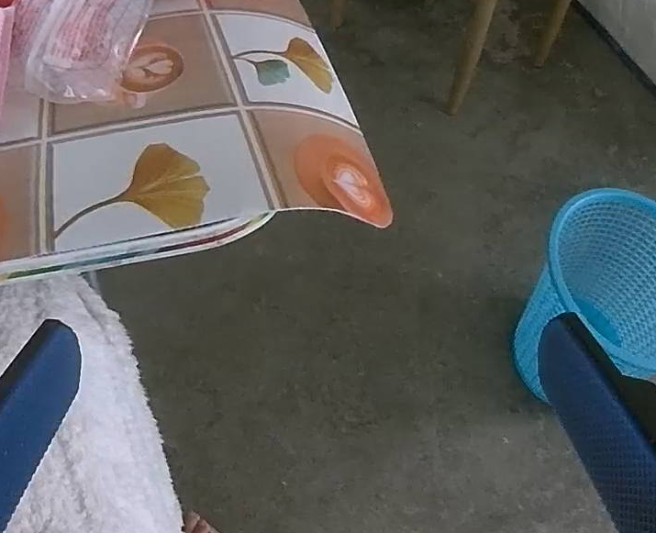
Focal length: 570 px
What distance separates the spot at 461,103 from the camera, in centimeters? Answer: 103.1 cm or so.
Please tell me the depth of the spot at 418,192 as seen from the camera. [centimeters] Answer: It's roughly 89.3 cm from the lens.
Depth-wise, which is further back, the spot at 13,221 or the spot at 269,322? Answer: The spot at 269,322 sits farther back.
For this image, is the spot at 345,280 less than 39 cm away from the camera? Answer: Nope.
Out of the spot at 90,53 and the spot at 329,383, which is closer in? Answer: The spot at 90,53 is the nearer one.
